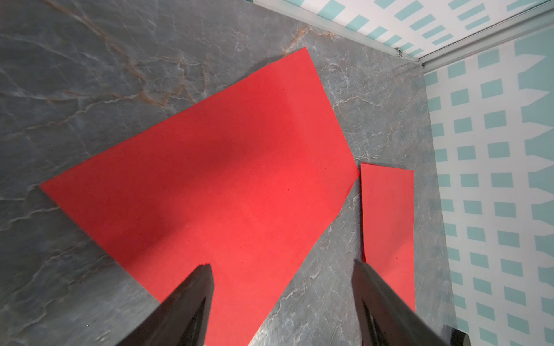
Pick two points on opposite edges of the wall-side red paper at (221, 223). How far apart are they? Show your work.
Physical size ≈ 21.6 cm
Edges: (129, 272), (352, 155)
Apparent size = √((352 − 129)² + (272 − 155)²) = 252 px
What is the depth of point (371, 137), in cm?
26.4
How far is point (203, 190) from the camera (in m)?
0.126
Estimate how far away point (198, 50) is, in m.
0.131
